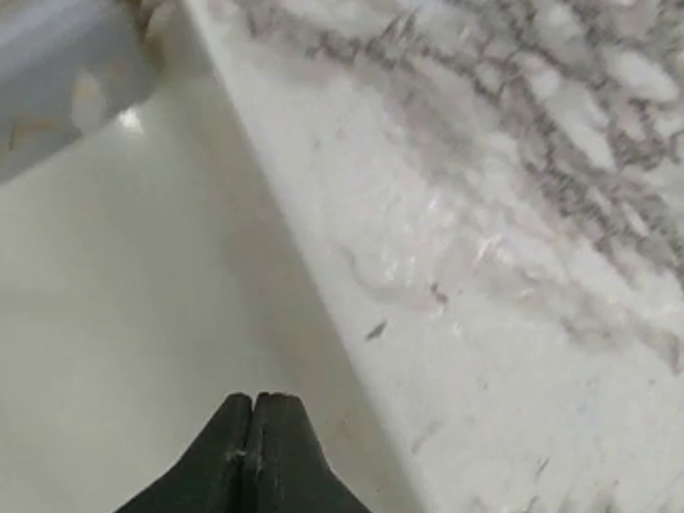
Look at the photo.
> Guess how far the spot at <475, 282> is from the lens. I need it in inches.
The spot at <475, 282> sits about 9.8 inches away.
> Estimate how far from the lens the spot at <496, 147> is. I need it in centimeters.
About 24.6 centimeters.
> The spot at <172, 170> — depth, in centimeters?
Roughly 22.2 centimeters from the viewpoint.
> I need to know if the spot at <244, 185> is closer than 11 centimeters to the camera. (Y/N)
N
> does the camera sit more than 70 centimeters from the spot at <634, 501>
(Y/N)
N
